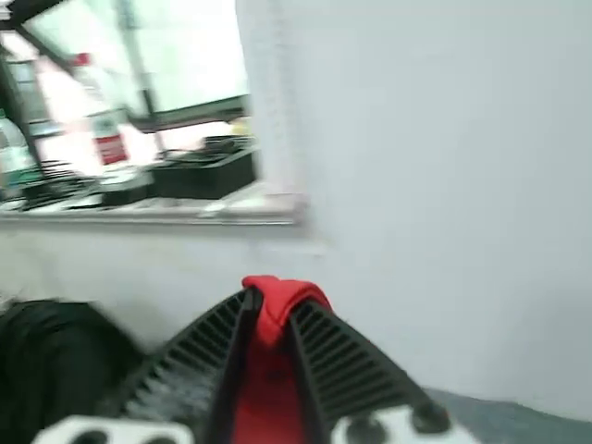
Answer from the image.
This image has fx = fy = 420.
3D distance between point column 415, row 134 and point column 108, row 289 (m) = 0.622
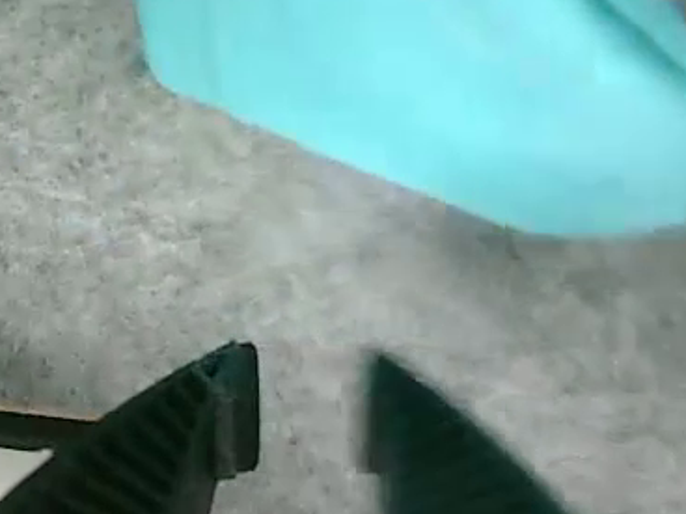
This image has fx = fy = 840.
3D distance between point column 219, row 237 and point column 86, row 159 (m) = 0.030
